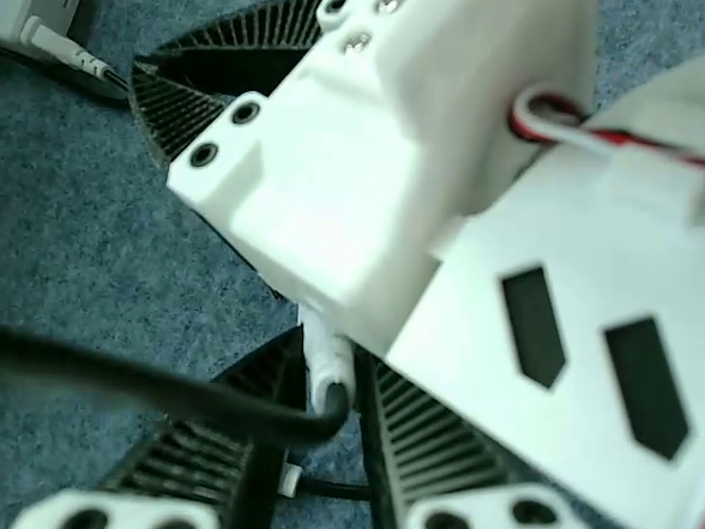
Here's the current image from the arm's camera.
Query: Give me the depth of point column 50, row 166. Roughly is fine. Say it as you would aloud.
Result: Two hundred ninety-two millimetres
Query: Guess how far point column 90, row 251 is from the lens. Roughly is fine. Say it as you would aloud.
Result: Two hundred seventy-six millimetres
Query: Can you measure point column 610, row 76 to point column 68, row 416? Roughly is fine. Say it as you would aloud.
Result: Two hundred ninety-three millimetres
Query: Camera-to-point column 221, row 504 range? Roughly is fine. Say it as you would aloud.
Result: Eighty millimetres
Query: I want to know how far point column 600, row 298 is from the camera. Roughly is fine. Say it as you would aloud.
Result: Eighty-three millimetres
Query: For this image, determine the depth of point column 610, row 76. Roughly is fine. Say it as you would aloud.
Result: Two hundred thirty-seven millimetres
